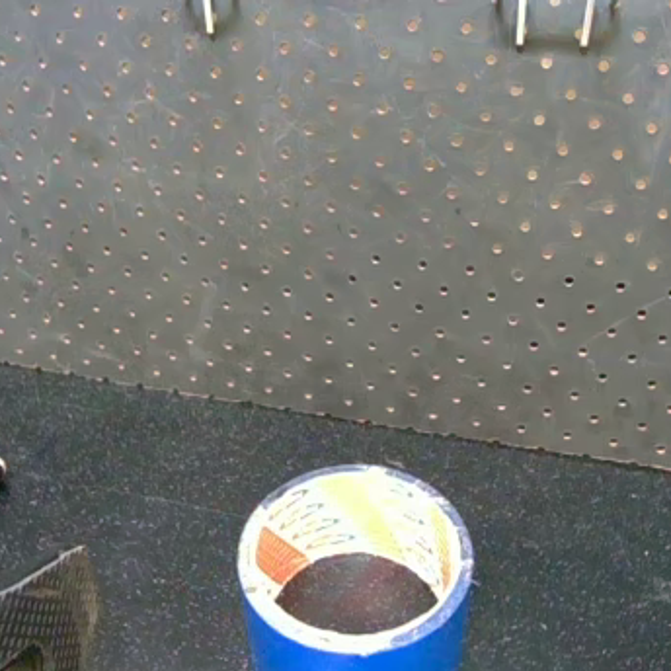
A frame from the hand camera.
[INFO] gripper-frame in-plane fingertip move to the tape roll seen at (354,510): 2.2 centimetres to the left, 12.4 centimetres down
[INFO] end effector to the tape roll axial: 14.8 centimetres
